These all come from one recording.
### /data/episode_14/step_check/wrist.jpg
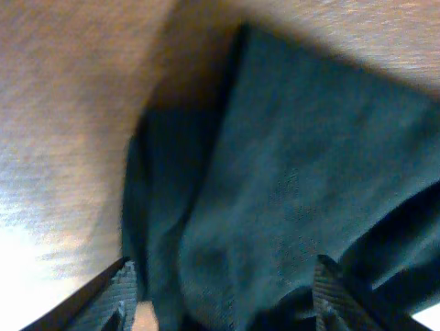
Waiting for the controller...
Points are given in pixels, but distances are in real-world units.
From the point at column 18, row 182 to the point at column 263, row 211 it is 0.09 metres.
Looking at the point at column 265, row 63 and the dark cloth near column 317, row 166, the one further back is the dark cloth near column 317, row 166.
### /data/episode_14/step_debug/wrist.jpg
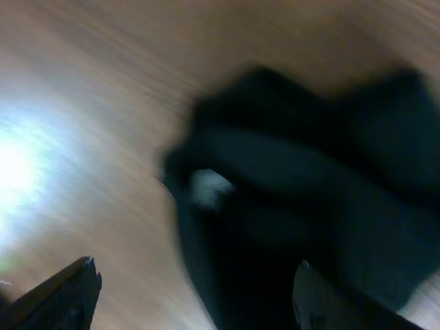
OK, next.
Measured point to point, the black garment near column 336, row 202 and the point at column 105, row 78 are 0.24 metres apart.
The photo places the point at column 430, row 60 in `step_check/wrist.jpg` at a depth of 0.13 metres.
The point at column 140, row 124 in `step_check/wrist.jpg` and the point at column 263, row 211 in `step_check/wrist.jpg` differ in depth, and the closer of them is the point at column 140, row 124 in `step_check/wrist.jpg`.
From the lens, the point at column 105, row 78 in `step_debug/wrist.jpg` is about 0.28 metres away.
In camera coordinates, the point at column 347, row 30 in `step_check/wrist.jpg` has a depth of 0.11 metres.
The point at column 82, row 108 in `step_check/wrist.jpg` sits 0.09 metres from the camera.
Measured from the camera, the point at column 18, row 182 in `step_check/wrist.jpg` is 0.10 metres away.
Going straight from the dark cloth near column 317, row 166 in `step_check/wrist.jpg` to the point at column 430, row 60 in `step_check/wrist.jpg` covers 0.07 metres.
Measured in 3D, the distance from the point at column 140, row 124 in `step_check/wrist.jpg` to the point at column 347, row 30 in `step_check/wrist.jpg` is 0.08 metres.
